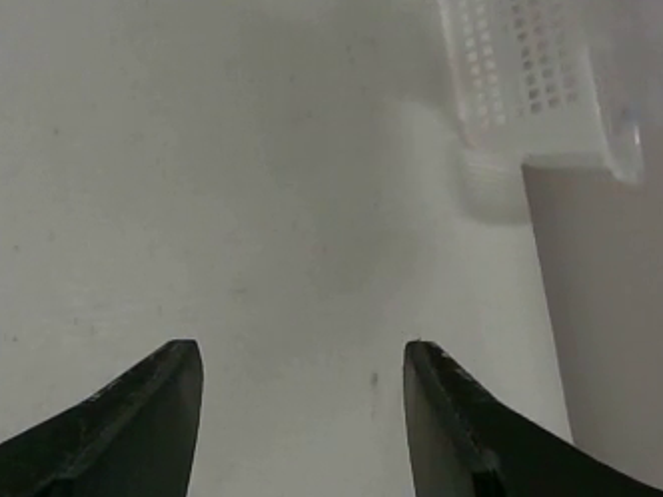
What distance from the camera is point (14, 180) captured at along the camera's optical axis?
23.1 cm

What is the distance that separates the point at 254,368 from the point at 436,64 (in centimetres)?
34.1

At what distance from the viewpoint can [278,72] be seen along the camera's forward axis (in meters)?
0.378

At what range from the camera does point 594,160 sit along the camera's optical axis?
0.574 m

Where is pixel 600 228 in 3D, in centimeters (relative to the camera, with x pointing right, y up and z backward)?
(26.4, 1.9, -76.8)

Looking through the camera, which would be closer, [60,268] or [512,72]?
[60,268]

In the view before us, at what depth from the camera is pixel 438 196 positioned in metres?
0.540

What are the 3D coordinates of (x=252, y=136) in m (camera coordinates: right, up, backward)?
(-0.035, 0.050, -0.348)

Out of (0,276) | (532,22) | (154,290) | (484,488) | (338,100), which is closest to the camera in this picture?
(484,488)

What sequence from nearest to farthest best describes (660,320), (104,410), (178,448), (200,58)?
(104,410)
(178,448)
(200,58)
(660,320)

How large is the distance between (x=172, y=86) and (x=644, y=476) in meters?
0.641

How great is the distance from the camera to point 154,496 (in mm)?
115

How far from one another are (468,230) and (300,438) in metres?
0.283

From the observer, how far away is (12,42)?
0.240 meters

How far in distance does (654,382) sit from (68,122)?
2.136 ft

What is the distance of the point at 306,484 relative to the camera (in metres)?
0.336

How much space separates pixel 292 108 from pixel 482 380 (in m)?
0.263

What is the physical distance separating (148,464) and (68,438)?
0.067ft

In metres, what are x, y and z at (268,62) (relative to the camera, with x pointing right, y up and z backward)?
(-0.030, 0.088, -0.372)

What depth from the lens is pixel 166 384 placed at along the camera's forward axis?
0.124 m

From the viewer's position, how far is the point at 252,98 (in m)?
0.353

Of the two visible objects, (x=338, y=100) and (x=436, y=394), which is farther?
(x=338, y=100)

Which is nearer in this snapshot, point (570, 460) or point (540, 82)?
point (570, 460)
